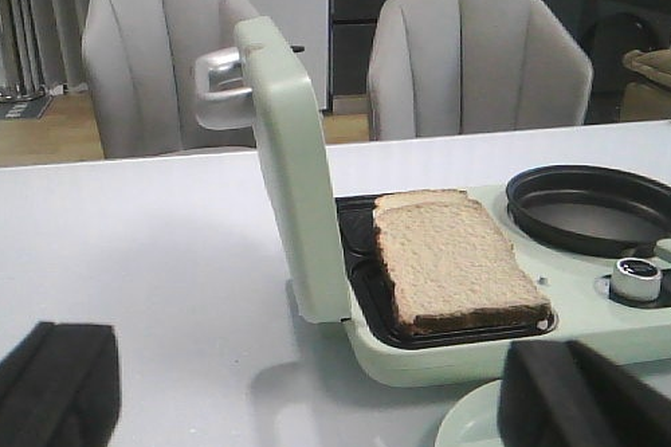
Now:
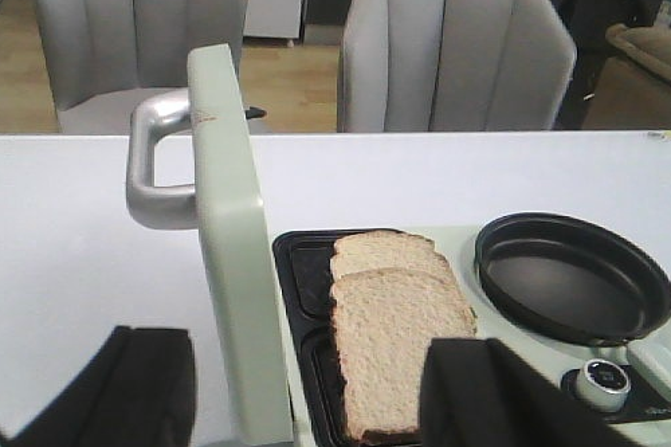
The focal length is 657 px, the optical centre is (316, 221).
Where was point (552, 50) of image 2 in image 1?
[569, 67]
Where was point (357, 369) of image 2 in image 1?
[404, 275]
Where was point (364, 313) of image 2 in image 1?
[406, 235]
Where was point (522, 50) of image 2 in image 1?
[540, 70]
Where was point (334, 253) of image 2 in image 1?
[375, 206]
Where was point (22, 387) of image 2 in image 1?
hidden
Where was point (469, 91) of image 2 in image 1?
[493, 115]
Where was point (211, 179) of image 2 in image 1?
[263, 74]
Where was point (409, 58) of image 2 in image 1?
[433, 89]
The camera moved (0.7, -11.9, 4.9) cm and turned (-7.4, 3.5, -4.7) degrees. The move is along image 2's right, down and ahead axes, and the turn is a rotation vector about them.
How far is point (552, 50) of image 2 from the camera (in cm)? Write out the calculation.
Match in image 1: (569, 67)
Lens distortion: small
Without the rotation = (569, 67) rotated by (7.4, -3.5, 4.7) degrees = (548, -1)
Parallax in y = -1 − 50 = -51 px
Pixels from centre = -1 − 221 = -222 px
Depth = (focal length × move down − pixels from centre × move ahead) ÷ parallax = (657 × (-11.9) − (-222) × 4.9) ÷ (-51) = (-7818.3 − (-1087.8)) ÷ (-51) = -6730.5 ÷ (-51) = 132.0 cm
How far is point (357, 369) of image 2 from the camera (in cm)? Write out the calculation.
Match in image 1: (404, 275)
Lens distortion: small
Without the rotation = (404, 275) rotated by (7.4, -3.5, 4.7) degrees = (362, 195)
Parallax in y = 195 − 369 = -174 px
Pixels from centre = 195 − 221 = -26 px
Depth = (focal length × move down − pixels from centre × move ahead) ÷ parallax = (657 × (-11.9) − (-26) × 4.9) ÷ (-174) = (-7818.3 − (-127.4)) ÷ (-174) = -7690.9 ÷ (-174) = 44.2 cm
